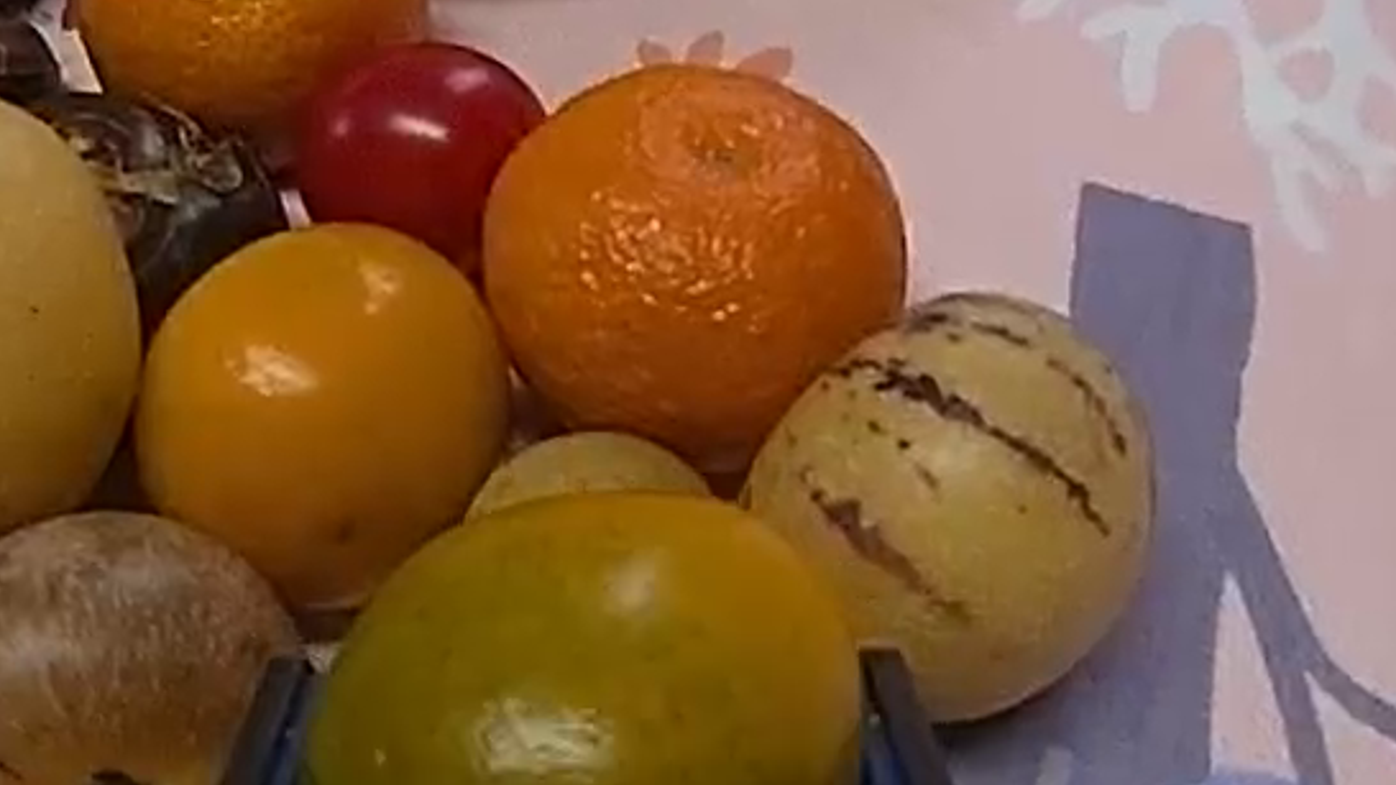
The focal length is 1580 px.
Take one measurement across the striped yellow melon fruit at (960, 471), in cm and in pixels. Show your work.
Physical size ≈ 3.5 cm
Opposite edges: (852, 347), (1103, 637)
Apparent size = √((1103 − 852)² + (637 − 347)²) = 384 px
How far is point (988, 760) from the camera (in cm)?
15.1
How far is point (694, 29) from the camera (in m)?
0.221
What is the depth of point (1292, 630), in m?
0.157
